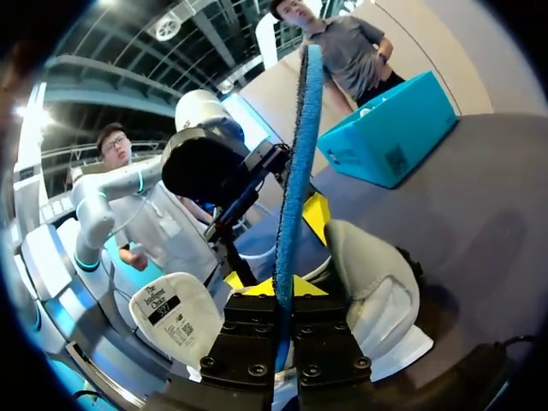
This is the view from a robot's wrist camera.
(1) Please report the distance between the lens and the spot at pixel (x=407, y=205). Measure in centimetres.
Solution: 23.0 centimetres.
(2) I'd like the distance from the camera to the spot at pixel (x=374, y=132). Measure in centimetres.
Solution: 26.0 centimetres.
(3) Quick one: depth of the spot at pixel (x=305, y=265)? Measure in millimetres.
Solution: 312 millimetres.
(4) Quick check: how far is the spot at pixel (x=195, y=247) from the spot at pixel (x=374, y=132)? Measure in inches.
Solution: 31.8 inches.
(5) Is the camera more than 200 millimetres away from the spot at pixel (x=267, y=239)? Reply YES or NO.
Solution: YES.
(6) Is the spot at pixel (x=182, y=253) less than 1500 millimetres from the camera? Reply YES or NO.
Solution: YES.
